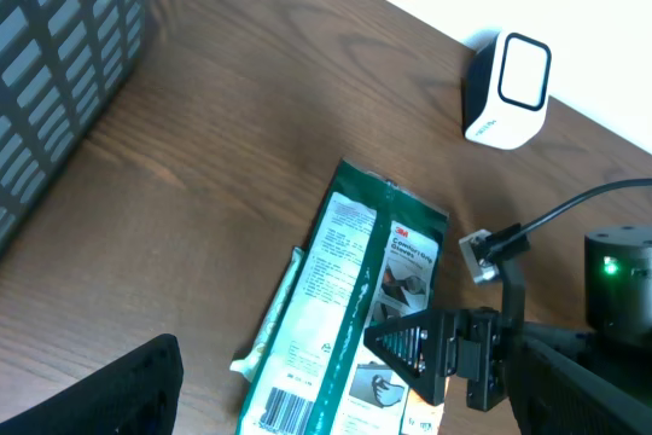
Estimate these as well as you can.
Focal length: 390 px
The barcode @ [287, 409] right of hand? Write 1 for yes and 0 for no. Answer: 0
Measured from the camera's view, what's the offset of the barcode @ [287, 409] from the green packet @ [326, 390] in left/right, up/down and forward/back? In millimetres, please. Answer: 30 left, then 8 down, then 14 back
